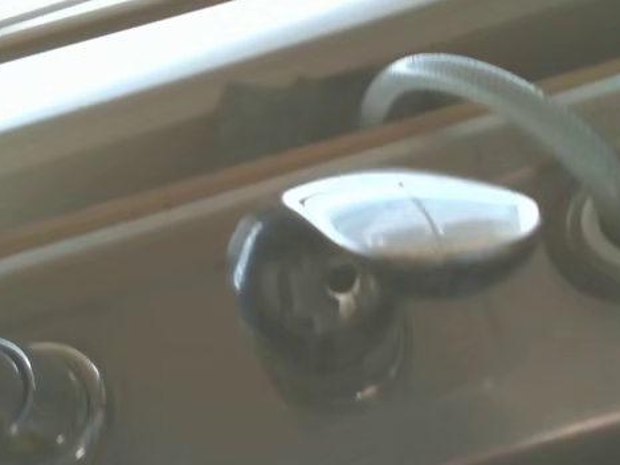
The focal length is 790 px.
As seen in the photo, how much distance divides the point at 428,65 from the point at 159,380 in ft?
0.47

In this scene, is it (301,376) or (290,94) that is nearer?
(301,376)

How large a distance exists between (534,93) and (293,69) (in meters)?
0.19

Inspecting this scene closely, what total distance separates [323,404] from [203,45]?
0.703ft

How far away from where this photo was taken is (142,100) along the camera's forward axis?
16.24 inches

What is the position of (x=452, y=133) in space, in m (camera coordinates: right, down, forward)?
(0.050, -0.035, 0.280)

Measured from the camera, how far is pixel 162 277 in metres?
0.27

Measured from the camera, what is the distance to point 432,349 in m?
0.26

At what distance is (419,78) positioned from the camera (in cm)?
29.2

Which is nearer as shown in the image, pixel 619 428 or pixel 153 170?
pixel 619 428

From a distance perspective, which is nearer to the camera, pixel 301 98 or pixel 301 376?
pixel 301 376

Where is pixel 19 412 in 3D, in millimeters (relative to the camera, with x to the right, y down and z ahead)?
(-82, 51, 223)

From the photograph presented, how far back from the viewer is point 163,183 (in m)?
0.45

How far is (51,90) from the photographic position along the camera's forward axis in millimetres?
399

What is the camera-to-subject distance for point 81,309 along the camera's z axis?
272 millimetres

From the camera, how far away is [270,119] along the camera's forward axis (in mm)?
431

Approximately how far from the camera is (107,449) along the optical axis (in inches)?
10.12

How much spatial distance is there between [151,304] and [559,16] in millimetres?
279

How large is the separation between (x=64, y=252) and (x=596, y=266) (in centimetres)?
17.9

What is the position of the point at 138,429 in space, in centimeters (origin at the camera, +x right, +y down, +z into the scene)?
(-5.6, 6.4, 25.8)

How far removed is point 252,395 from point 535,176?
12.1 centimetres
